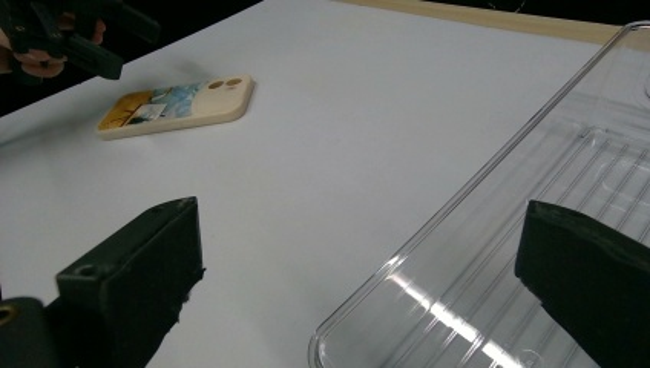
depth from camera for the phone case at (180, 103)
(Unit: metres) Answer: 0.365 m
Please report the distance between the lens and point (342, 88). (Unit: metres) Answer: 0.332 m
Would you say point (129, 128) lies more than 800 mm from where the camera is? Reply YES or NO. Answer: NO
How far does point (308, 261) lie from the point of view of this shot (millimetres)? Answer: 208 mm
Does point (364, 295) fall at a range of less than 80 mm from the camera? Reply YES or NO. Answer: NO
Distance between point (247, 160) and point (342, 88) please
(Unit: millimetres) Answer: 121 mm
